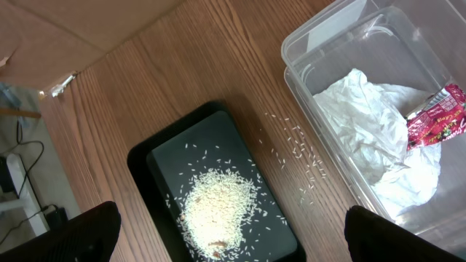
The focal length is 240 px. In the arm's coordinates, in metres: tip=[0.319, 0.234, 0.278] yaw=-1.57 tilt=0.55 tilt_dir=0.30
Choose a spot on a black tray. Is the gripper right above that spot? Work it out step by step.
Black tray: at (161, 156)
Spot straight below the gripper: (264, 165)
Error right in the image: about -0.177 m
Error up in the image: about 0.011 m
Image right, in the arm's axes = (cos(yaw), sin(yaw)) = (cos(-1.57), sin(-1.57)) = (0.001, -1.000)
Image up, in the arm's axes = (-sin(yaw), cos(yaw)) = (1.000, 0.001)
Move = error right * image right + error up * image up = -0.177 * (0.001, -1.000) + 0.011 * (1.000, 0.001) = (0.011, 0.177) m
Target = tip + move = (0.319, 0.234) + (0.011, 0.177) = (0.330, 0.411) m
Length of the move = sqrt(0.011^2 + 0.177^2) = 0.177 m
Lined up (within 0.02 m)? 0.177 >= 0.02, so no
